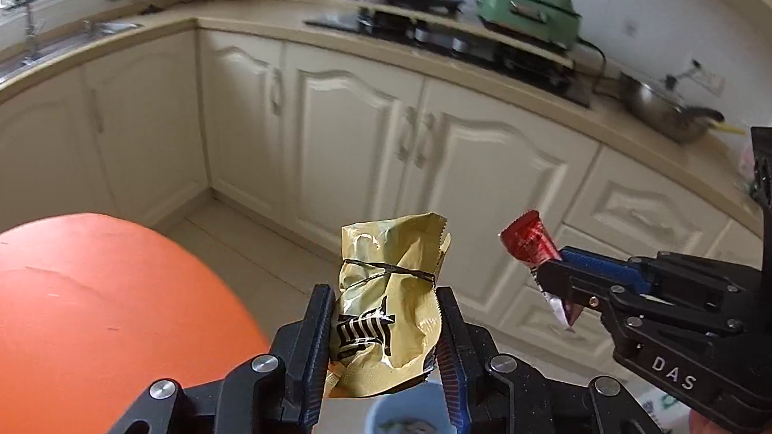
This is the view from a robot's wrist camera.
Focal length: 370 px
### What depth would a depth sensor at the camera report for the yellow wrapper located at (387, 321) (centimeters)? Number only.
10.4

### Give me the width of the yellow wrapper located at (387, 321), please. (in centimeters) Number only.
3.1

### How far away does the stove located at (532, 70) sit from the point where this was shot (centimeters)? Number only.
77.9

